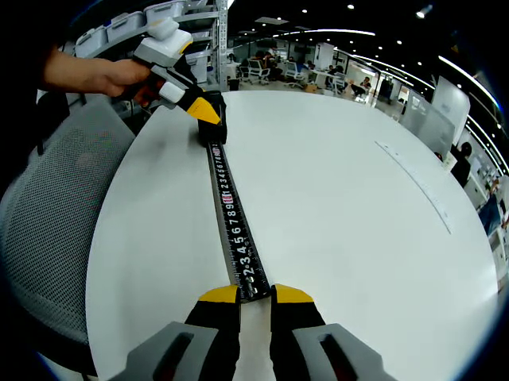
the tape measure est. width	2.6 cm
